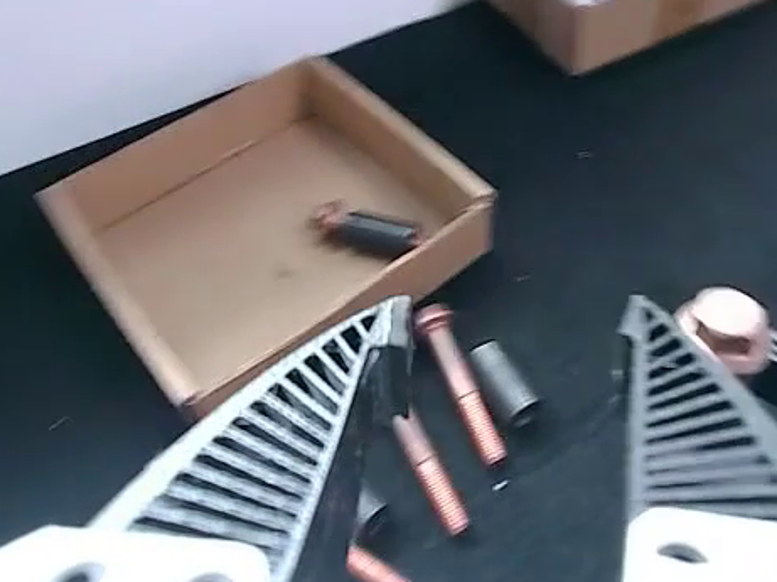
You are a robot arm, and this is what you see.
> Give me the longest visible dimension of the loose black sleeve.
3.8 centimeters
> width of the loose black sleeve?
1.8 centimeters
